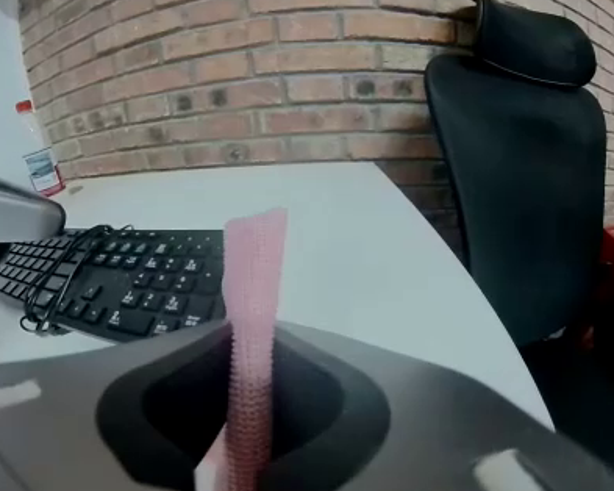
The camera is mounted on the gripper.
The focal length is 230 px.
The surface at column 72, row 38 lies at a distance from the surface at column 464, row 172 of about 84.6 centimeters.
Of the surface at column 464, row 172 and the surface at column 346, row 132, the one sitting further away is the surface at column 346, row 132.
The surface at column 424, row 61 is at a depth of 36.5 centimeters.
Comparing the surface at column 436, row 247 with the surface at column 406, row 53, the object at greater depth is the surface at column 406, row 53.
The depth of the surface at column 210, row 72 is 35.3 centimeters.
The distance from the camera to the surface at column 72, row 38 is 24.0 centimeters.
